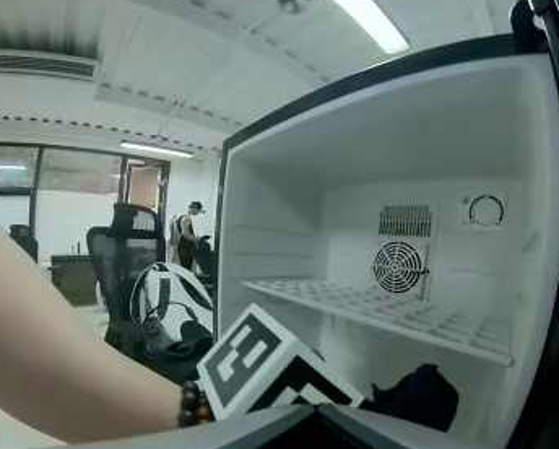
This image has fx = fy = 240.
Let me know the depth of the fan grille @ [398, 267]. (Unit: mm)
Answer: approximately 343 mm
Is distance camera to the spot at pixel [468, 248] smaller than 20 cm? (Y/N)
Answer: N
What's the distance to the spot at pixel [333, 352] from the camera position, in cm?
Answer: approximately 42.5 cm
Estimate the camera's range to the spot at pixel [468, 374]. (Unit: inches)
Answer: approximately 9.1 in
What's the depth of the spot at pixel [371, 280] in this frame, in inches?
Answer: approximately 15.1 in
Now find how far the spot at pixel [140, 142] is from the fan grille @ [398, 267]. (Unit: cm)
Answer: approximately 505.1 cm
